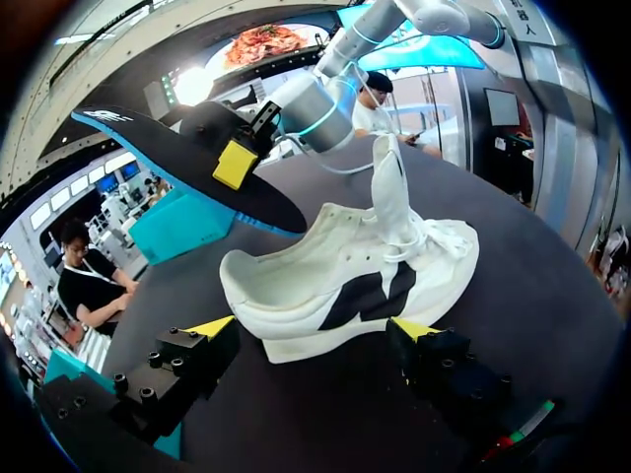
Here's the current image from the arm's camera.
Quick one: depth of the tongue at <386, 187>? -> about 12.5 centimeters
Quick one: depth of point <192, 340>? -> about 6.4 centimeters
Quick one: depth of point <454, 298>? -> about 17.3 centimeters
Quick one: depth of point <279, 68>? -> about 504.1 centimeters
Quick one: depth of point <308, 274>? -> about 20.4 centimeters
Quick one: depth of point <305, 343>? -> about 18.7 centimeters
